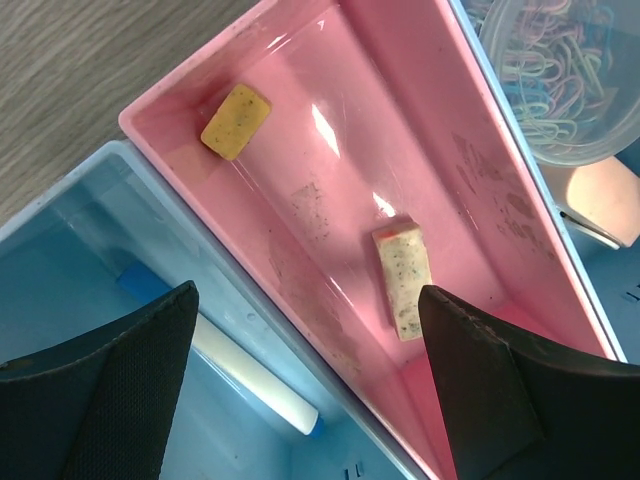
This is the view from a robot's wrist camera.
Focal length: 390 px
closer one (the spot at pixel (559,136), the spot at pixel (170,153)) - the spot at pixel (170,153)
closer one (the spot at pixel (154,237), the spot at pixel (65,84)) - the spot at pixel (65,84)
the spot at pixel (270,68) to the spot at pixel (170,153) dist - 68 mm
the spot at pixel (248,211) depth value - 134 mm
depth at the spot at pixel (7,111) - 144 mm
